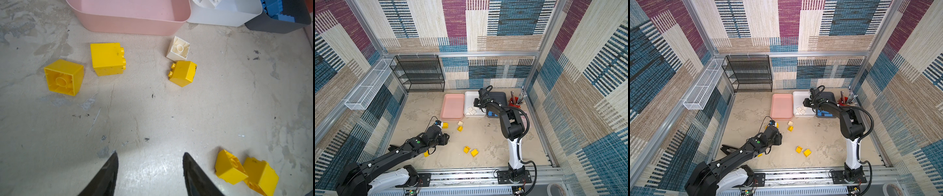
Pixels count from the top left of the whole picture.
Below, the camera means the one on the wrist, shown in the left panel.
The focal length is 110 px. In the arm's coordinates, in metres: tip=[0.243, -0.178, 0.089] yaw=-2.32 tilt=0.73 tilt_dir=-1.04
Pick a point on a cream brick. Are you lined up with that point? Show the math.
Cream brick: at (178, 49)
Where the gripper would land if it went straight down: (136, 142)
Gap right in the image ≈ 0.068 m
Gap up in the image ≈ 0.145 m
Image right, in the arm's axes = (cos(yaw), sin(yaw)) = (cos(-2.32), sin(-2.32)) = (-0.681, -0.732)
Image up, in the arm's axes = (-sin(yaw), cos(yaw)) = (0.732, -0.681)
Move = gap right × image right + gap up × image up = 0.068 × (-0.681, -0.732) + 0.145 × (0.732, -0.681) = (0.060, -0.149) m
Goal = tip + move = (0.243, -0.178) + (0.060, -0.149) = (0.303, -0.327) m
Distance to move = √(0.060² + (-0.149)²) = 0.161 m
Lined up (within 0.02 m)? 0.161 ≥ 0.02, so no
